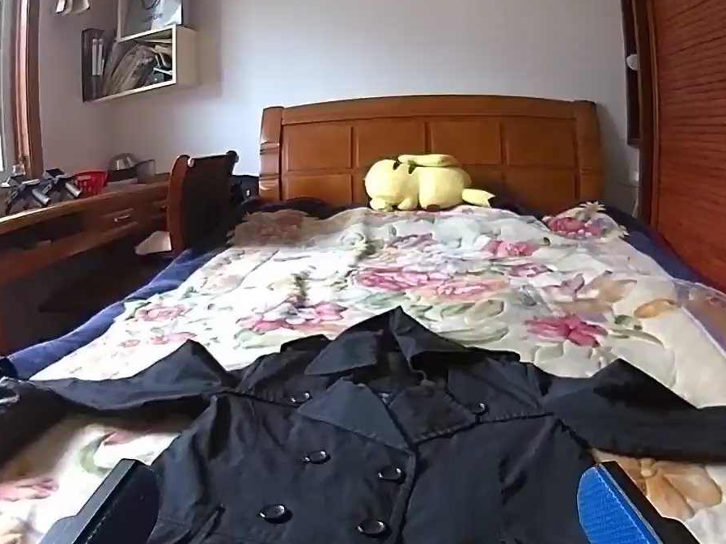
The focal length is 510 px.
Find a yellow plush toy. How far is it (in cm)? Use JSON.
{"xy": [409, 181], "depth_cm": 170.3}
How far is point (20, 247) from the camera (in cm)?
128.2
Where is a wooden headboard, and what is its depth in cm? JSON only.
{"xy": [535, 152], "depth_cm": 181.3}
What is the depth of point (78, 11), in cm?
153.5
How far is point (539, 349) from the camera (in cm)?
74.6
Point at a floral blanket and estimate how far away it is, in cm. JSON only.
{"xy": [562, 291], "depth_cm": 99.0}
